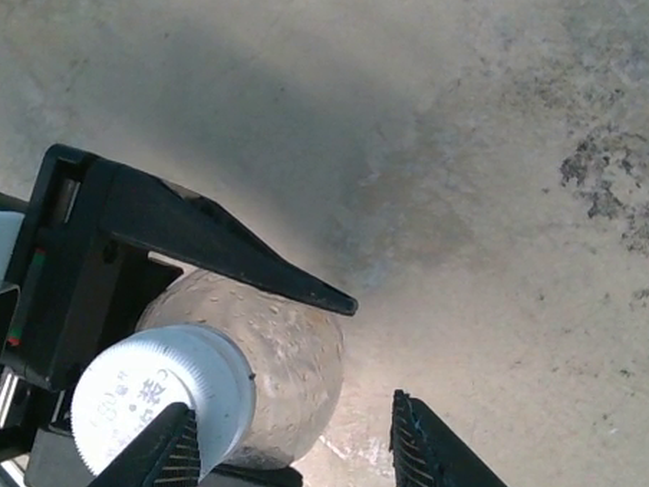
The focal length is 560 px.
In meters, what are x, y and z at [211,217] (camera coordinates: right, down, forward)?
(-0.035, -0.008, 0.172)

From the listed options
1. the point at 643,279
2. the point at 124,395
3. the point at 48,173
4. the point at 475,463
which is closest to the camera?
the point at 475,463

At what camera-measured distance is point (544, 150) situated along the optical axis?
355 mm

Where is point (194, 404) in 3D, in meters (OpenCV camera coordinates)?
(-0.023, 0.028, 0.098)

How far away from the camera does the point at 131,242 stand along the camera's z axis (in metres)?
0.165

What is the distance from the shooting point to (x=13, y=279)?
0.160m

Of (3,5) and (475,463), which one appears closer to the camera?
(475,463)

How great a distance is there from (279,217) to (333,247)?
0.135ft

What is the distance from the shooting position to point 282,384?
0.171m

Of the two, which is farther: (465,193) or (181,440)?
(465,193)

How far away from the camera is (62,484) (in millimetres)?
171

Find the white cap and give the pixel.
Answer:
(161, 400)

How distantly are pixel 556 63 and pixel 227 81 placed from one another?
0.213 metres

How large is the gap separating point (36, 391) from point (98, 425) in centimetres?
9.2

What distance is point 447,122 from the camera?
14.29 inches

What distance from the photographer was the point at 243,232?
7.15 inches

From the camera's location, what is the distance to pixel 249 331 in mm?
170

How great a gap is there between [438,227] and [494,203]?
0.122 feet
